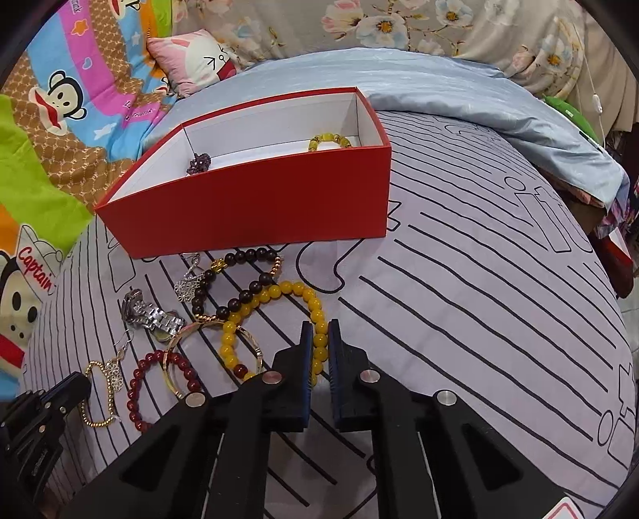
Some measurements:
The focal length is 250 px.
Point (427, 175) lies at roughly 202 mm from the camera.
Point (126, 140) has a depth from the camera of 365 mm.
The range offset of point (439, 161) beyond point (283, 313) is 76 mm.
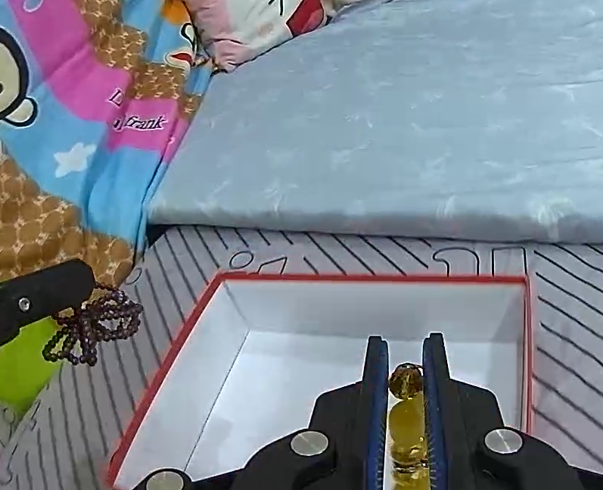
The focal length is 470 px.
Point (567, 55) lies at roughly 576 mm from the camera.
Point (368, 394) has a depth from the camera of 90 mm.
The range offset of point (408, 192) beyond point (500, 394) is 149 mm.
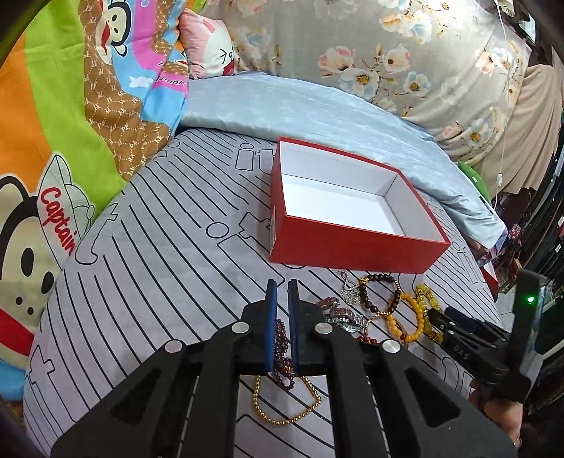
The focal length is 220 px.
Point (285, 308) lies at roughly 191 mm from the camera.
Point (319, 225) has a depth from the camera of 187 mm.
